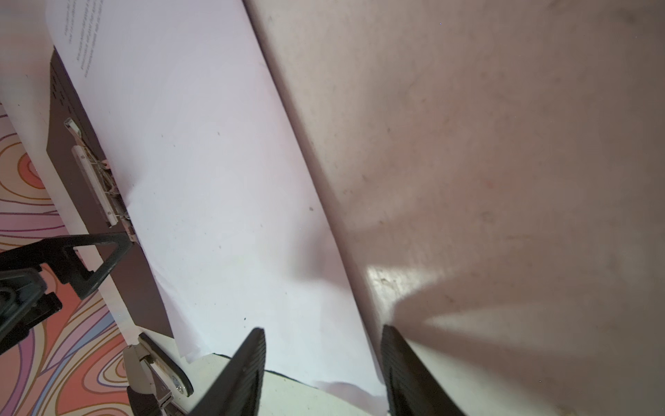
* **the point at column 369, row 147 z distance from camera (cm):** 8.1
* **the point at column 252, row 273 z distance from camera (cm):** 14.1
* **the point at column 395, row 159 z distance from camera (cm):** 7.7
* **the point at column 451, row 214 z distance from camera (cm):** 7.3
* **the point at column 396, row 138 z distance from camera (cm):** 7.5
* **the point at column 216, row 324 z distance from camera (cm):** 19.5
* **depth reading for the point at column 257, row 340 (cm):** 8.5
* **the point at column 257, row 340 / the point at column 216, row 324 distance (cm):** 13.6
